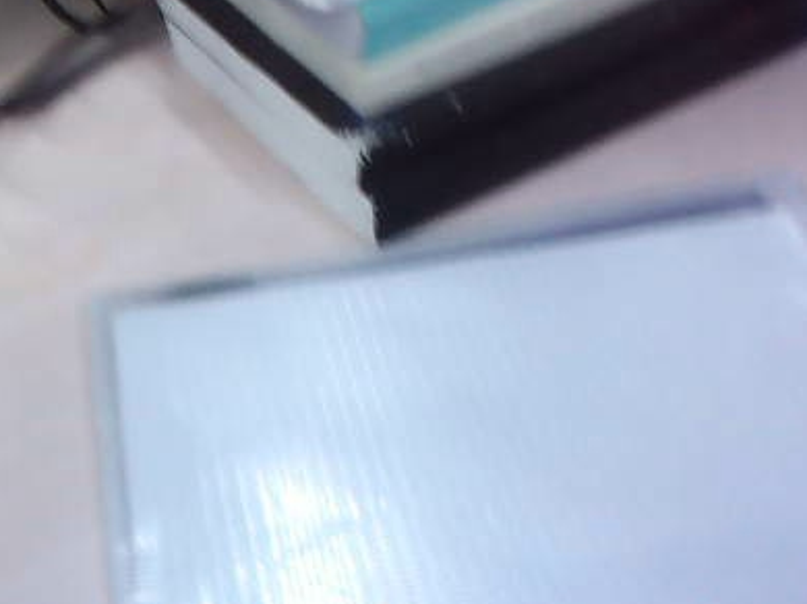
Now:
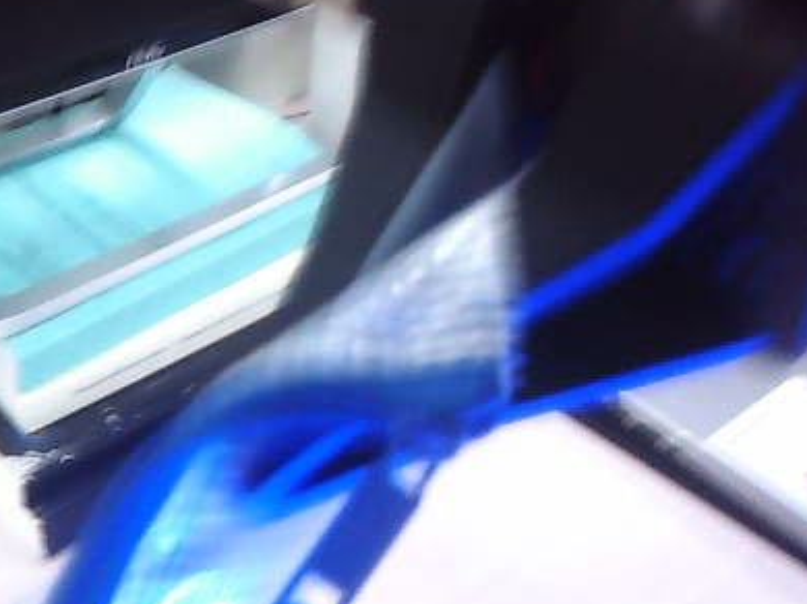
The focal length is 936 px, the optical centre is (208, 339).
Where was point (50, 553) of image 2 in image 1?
[380, 240]
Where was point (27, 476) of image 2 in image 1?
[364, 155]
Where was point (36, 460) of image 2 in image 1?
[377, 136]
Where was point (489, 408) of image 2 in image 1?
moved
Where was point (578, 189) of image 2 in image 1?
out of view
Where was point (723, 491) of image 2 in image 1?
out of view
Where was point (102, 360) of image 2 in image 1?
[448, 39]
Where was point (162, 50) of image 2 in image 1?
out of view
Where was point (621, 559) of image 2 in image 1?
out of view
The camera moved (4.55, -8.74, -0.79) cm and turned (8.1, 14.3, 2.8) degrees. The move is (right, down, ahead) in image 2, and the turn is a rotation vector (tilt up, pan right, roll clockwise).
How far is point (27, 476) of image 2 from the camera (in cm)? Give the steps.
In image 1: (364, 155)
Lens distortion: small
With the camera's turn undone = (364, 155) rotated by (-8.1, -14.3, -2.8) degrees = (122, 290)
Disparity in y = 290 − 476 = -186 px
Pixels from centre = 290 − 339 = -49 px
Depth = (focal length × move down − pixels from centre × move ahead) / disparity = (936 × (-8.74) − (-49) × (-0.79)) / (-186) = (-8180.64 − 38.71) / (-186) = -8219.35 / (-186) = 44.2 cm
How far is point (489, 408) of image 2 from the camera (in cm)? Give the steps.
In image 1: it moved, so can't triangulate
Estimated depth ≈ 11.7 cm
